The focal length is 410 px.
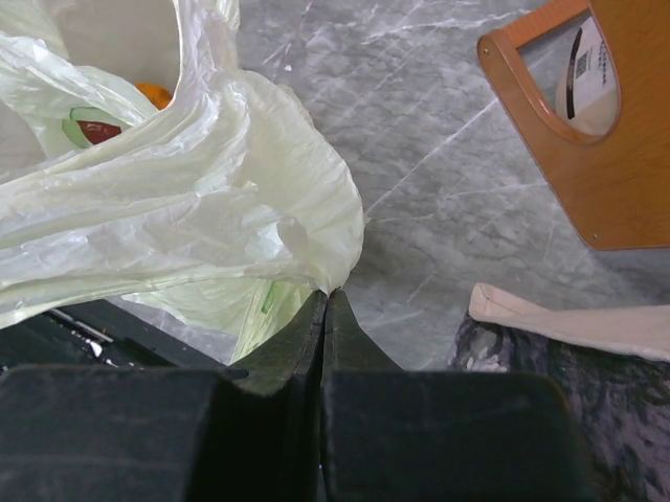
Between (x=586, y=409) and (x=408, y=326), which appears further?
(x=408, y=326)

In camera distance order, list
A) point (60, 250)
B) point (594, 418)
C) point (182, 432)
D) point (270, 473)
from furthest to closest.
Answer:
point (594, 418), point (60, 250), point (270, 473), point (182, 432)

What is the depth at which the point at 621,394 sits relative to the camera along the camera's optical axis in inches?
7.33

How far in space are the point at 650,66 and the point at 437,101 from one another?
0.173m

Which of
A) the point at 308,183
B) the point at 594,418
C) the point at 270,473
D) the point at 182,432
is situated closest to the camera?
the point at 182,432

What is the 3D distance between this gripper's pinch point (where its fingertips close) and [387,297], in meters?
0.200

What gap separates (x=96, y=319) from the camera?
365mm

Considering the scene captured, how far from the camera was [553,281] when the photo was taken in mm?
334

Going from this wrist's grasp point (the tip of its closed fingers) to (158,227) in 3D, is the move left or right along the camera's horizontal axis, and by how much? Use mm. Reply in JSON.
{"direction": "left", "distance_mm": 49}

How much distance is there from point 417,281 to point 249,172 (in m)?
0.226

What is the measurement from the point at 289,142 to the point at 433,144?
21.1 centimetres

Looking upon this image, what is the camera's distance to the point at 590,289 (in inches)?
13.06

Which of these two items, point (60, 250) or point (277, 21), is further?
point (277, 21)

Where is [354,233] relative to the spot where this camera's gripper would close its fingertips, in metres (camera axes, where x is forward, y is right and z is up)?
(0.016, 0.010, 0.025)

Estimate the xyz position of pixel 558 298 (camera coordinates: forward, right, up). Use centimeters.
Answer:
(33.3, 17.6, -4.0)

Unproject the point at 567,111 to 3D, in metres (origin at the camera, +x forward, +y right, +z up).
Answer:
(0.291, 0.160, 0.098)

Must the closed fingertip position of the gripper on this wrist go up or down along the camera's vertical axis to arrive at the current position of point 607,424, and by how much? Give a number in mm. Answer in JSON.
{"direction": "down", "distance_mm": 67}

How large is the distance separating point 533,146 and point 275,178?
0.257 metres

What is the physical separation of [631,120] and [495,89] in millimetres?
139

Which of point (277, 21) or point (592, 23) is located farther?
point (277, 21)

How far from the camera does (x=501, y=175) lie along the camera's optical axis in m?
0.339

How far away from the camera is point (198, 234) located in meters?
0.126

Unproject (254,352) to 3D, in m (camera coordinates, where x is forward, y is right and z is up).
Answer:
(0.088, -0.019, -0.022)

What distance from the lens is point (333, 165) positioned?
171 mm

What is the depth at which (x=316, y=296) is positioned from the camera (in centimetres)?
13.5

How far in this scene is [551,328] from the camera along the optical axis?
0.728 ft

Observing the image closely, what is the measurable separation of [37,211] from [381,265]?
26.0 cm
